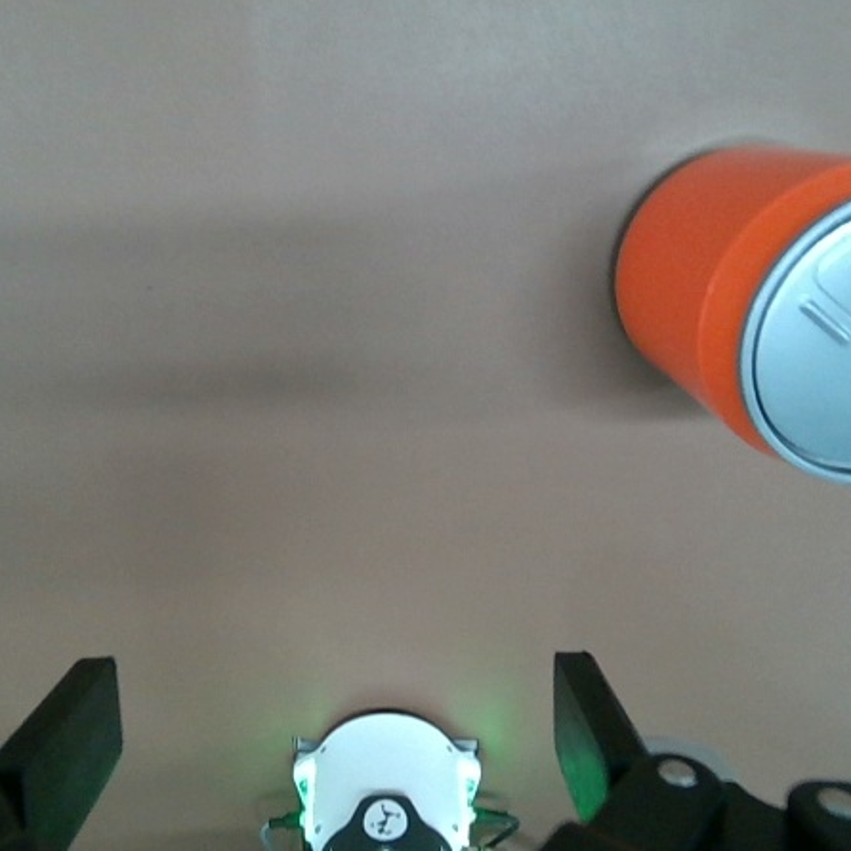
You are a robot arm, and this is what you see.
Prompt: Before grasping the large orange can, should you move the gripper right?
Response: yep

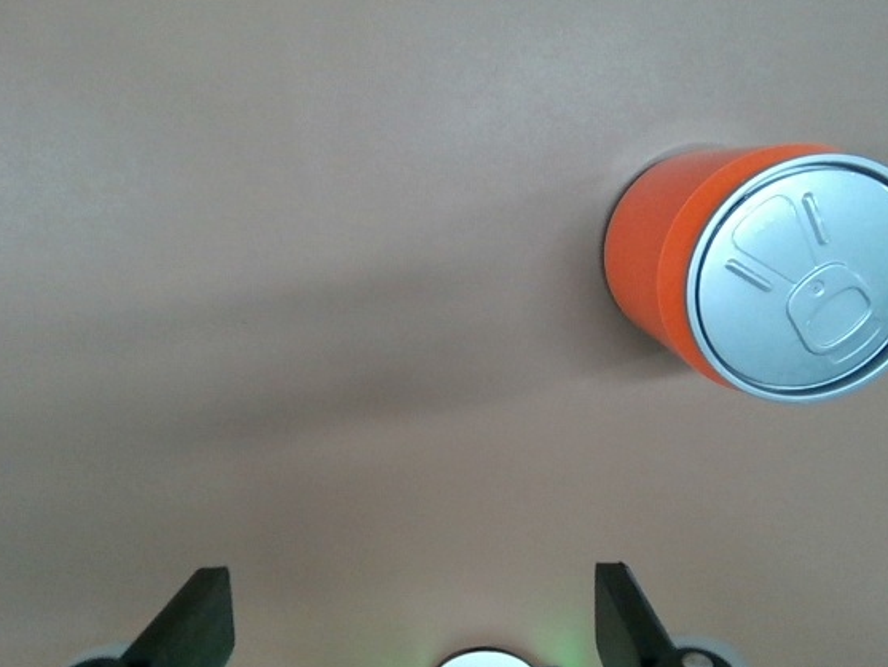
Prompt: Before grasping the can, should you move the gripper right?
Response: yep

